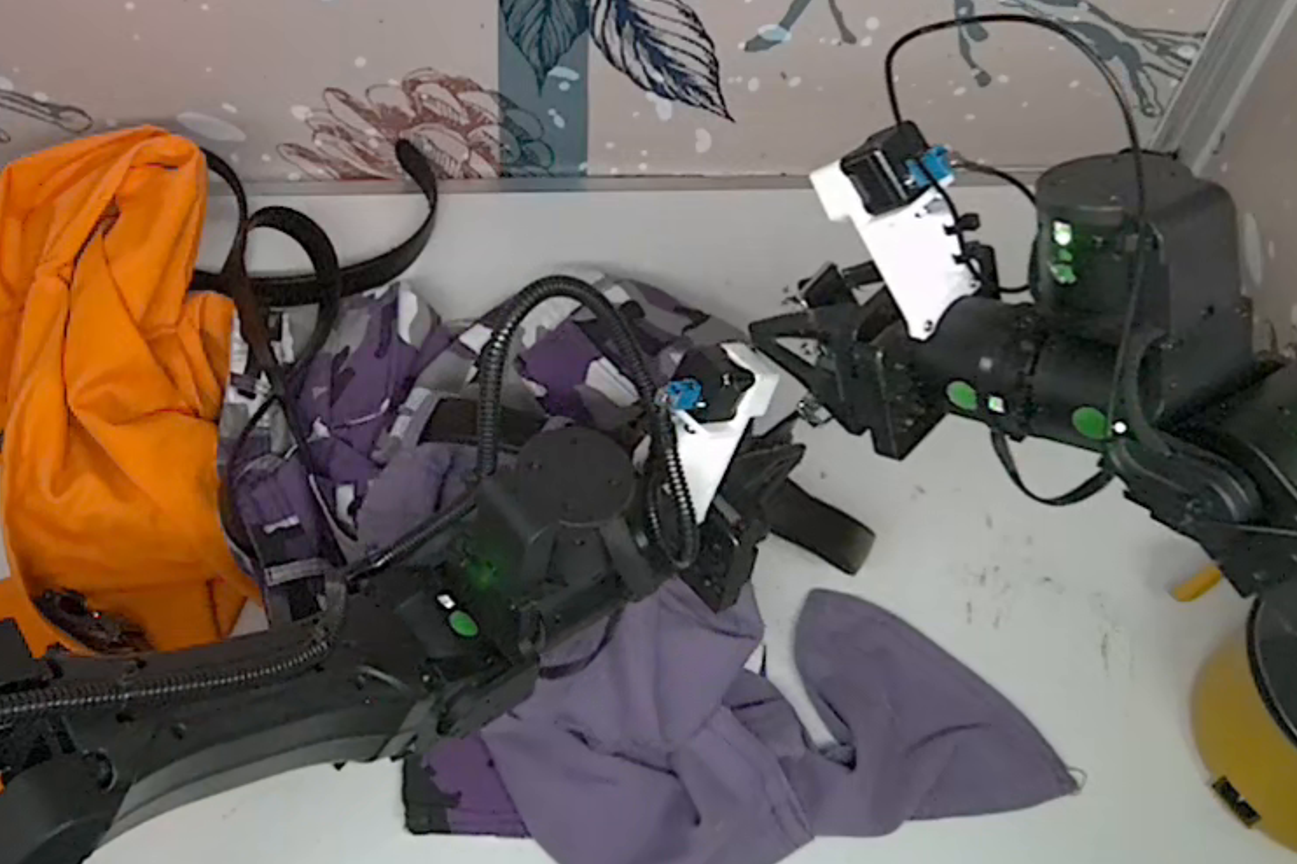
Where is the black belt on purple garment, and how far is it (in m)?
(724, 576), 0.665 m
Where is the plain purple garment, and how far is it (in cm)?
(645, 752), 83.6 cm
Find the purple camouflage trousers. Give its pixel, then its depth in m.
(357, 422), 0.975 m
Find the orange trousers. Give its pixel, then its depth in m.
(69, 338), 0.964 m
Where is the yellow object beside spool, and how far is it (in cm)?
(1255, 777), 83.5 cm
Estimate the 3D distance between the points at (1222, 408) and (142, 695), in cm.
42.8
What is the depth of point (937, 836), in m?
0.854
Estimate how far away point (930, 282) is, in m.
0.583
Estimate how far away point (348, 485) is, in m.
0.934
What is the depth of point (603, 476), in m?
0.597
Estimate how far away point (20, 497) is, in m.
0.933
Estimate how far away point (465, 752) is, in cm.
87.3
